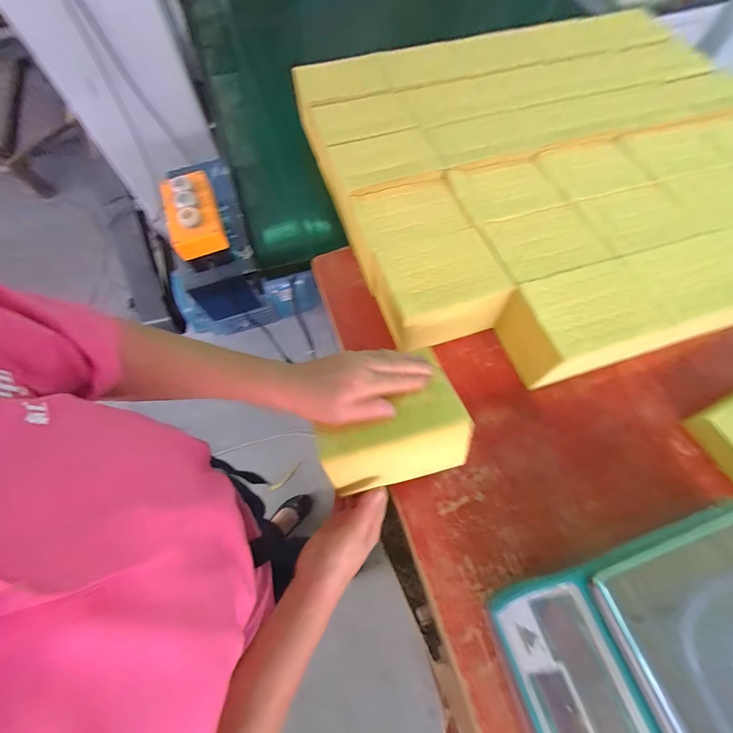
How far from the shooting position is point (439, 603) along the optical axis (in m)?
0.392

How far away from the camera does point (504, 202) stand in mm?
522

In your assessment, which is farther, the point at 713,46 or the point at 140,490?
the point at 713,46

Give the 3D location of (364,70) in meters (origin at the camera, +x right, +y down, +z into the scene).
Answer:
(-0.003, -0.554, 0.628)

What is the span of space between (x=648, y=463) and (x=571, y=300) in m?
0.250

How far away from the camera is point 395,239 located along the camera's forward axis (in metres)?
0.491

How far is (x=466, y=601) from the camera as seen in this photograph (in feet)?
1.292

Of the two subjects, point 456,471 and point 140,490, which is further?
point 456,471

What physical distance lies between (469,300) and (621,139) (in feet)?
1.444

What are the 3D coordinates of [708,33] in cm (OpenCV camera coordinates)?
(136.9, -133.6, 134.6)

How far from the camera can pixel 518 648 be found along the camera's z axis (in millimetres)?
343

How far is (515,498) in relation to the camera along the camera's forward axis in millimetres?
437

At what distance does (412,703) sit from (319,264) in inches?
49.33

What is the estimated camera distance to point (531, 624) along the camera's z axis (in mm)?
341

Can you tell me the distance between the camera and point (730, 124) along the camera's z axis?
58.4cm

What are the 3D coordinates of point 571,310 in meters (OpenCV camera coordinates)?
(0.267, -0.073, 0.439)

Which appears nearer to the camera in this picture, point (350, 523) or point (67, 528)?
point (67, 528)

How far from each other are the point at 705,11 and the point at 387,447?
2.121m

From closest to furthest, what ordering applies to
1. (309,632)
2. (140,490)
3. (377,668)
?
(140,490) → (309,632) → (377,668)

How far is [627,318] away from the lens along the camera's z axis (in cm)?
43.3

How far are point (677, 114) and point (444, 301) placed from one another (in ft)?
1.910

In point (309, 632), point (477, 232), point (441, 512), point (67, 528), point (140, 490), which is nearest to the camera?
point (67, 528)

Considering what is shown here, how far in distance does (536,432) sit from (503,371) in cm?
10.0
